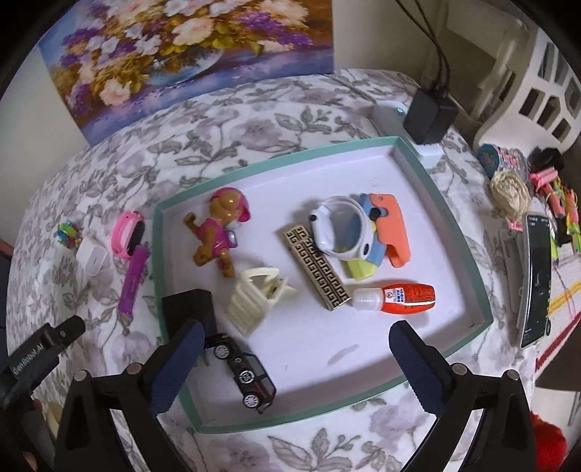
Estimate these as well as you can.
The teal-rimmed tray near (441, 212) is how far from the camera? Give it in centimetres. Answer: 19.7 centimetres.
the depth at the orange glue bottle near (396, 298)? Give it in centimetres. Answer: 16.8 centimetres.
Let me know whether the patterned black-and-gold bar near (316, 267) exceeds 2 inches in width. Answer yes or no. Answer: No.
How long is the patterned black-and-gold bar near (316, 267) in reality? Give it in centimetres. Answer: 8.0 centimetres.
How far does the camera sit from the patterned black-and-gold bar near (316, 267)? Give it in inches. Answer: 7.3 inches.
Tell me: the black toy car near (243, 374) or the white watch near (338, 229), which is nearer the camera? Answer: The black toy car.
